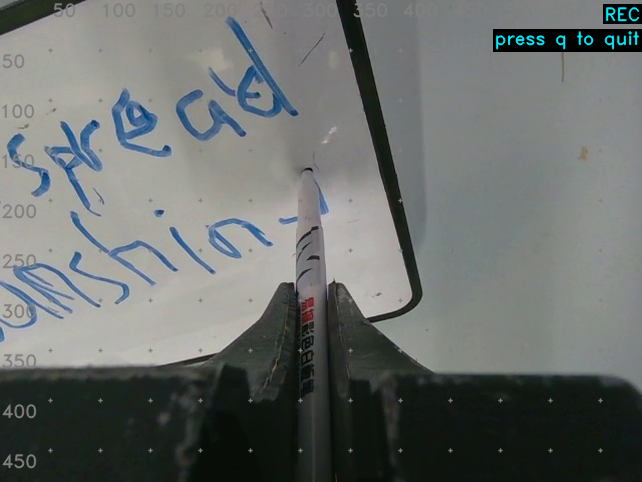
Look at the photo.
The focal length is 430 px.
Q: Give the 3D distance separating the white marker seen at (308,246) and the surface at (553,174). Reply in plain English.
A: The direct distance between the white marker seen at (308,246) and the surface at (553,174) works out to 19.5 cm.
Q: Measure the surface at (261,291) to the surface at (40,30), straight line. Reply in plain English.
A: The distance separating the surface at (261,291) and the surface at (40,30) is roughly 14.4 cm.
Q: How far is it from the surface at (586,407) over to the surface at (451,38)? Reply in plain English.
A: distance from the surface at (586,407) to the surface at (451,38) is roughly 28.2 cm
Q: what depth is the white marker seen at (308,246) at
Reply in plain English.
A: The distance between the lens and the white marker seen at (308,246) is 14.5 cm.
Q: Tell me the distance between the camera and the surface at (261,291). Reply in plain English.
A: The distance between the camera and the surface at (261,291) comes out to 22.6 cm.
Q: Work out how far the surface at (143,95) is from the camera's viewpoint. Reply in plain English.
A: In camera coordinates, the surface at (143,95) has a depth of 14.2 cm.
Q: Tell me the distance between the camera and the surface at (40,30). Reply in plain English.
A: From where the picture was taken, the surface at (40,30) is about 12.5 cm away.
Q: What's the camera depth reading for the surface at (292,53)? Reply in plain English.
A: The range from the camera to the surface at (292,53) is 13.4 cm.
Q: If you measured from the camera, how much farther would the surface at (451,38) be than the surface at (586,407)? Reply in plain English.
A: Compared with the surface at (586,407), the surface at (451,38) is farther from the lens by 23.7 cm.
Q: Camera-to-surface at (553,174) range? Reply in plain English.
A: The surface at (553,174) appears at a camera distance of 26.5 cm.
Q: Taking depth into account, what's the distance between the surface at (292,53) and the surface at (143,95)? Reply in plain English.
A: A string stretched from the surface at (292,53) to the surface at (143,95) would measure 5.2 cm.
